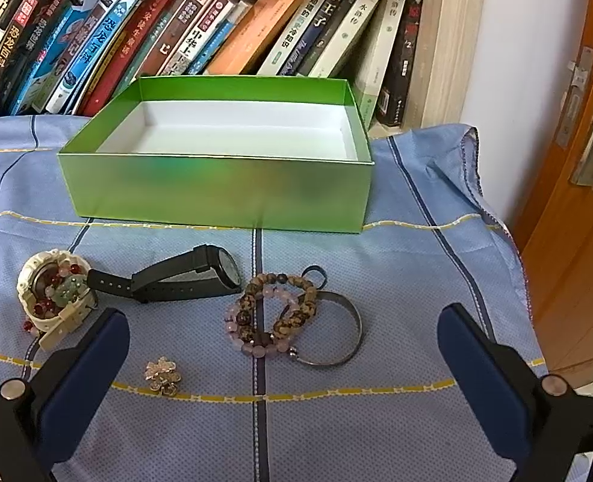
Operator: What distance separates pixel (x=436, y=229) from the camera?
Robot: ~0.334 m
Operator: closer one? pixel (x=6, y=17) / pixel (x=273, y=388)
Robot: pixel (x=273, y=388)
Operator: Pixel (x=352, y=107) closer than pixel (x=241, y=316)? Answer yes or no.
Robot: no
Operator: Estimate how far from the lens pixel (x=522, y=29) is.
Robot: ~0.359 m
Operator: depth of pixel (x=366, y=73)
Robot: ~0.427 m
